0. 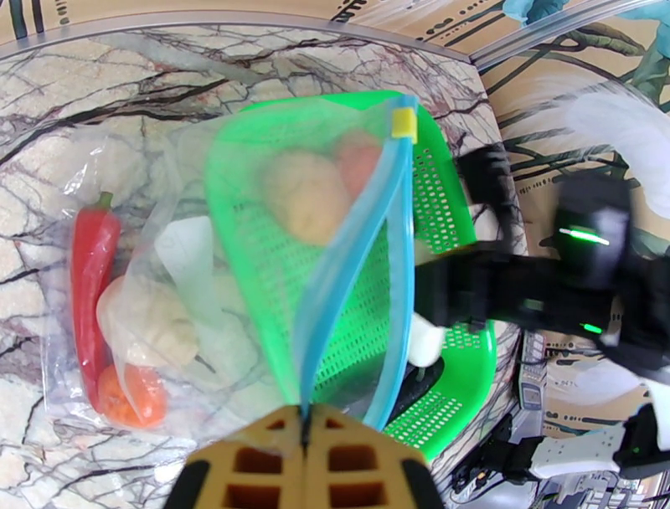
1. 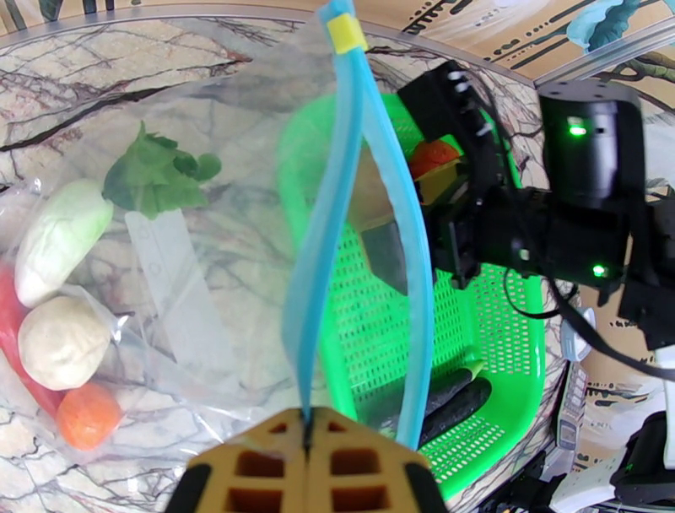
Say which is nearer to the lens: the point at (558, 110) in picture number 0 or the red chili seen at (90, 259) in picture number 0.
the red chili seen at (90, 259) in picture number 0
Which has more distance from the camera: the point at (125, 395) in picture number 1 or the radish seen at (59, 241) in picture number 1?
the point at (125, 395) in picture number 1
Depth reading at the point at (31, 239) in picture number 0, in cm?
24.3 centimetres
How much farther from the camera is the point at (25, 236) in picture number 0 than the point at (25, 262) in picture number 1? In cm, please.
3.9 centimetres
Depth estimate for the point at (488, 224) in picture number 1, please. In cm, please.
21.5 centimetres
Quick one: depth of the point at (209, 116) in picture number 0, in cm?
33.7 centimetres
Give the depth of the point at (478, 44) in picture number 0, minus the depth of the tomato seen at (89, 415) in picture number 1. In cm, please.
34.9 centimetres
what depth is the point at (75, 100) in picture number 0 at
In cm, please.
27.0 centimetres
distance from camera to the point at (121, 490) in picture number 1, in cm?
23.6 centimetres
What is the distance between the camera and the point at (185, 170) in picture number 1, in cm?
30.1 centimetres
